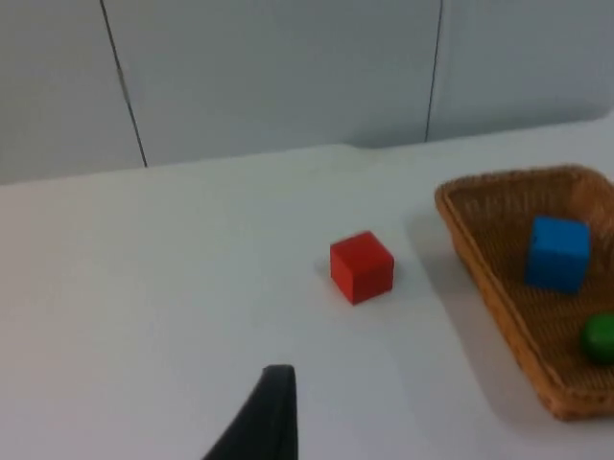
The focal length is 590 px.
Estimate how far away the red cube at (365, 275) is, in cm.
59.0
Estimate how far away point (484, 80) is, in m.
0.81
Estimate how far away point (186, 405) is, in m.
0.51
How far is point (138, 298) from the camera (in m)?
0.61
